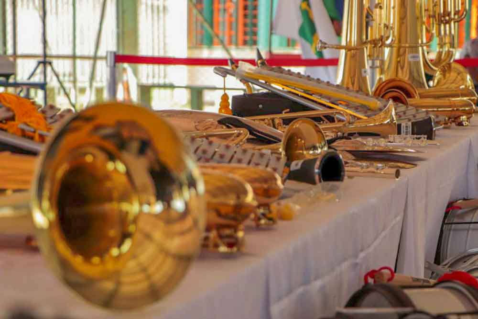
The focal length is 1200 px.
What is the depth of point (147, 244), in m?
0.740
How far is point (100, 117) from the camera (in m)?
0.736
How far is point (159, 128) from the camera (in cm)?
73.3
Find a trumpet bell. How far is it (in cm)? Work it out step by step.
Pixel: (117, 206)
Edge pixels: (106, 104), (130, 307)
Size in pixels = sqrt((130 - 106)^2 + (307 - 104)^2) = 204 px
Real size: about 12.5 cm
Depth = focal length * real size / size in pixels = 1200 * 12.5 / 204 = 73.5 cm
